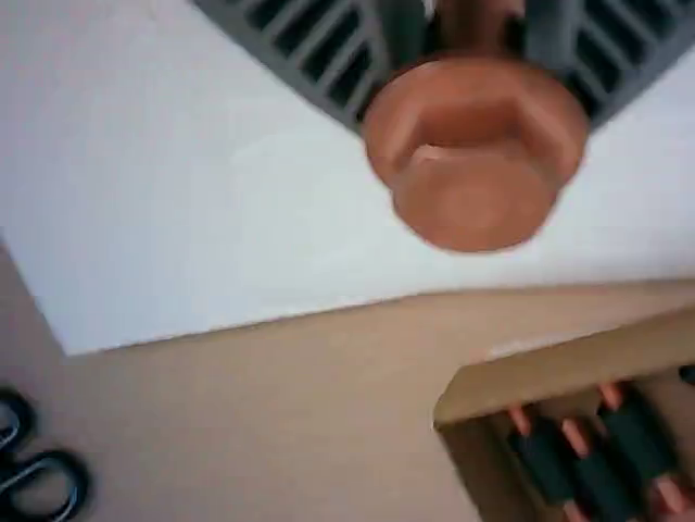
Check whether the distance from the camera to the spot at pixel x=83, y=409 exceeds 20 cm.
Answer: yes
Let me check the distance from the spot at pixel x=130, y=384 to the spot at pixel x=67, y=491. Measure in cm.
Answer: about 6.9 cm
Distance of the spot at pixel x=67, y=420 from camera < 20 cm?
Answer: no
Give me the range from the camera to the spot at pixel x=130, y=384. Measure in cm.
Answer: about 31.5 cm
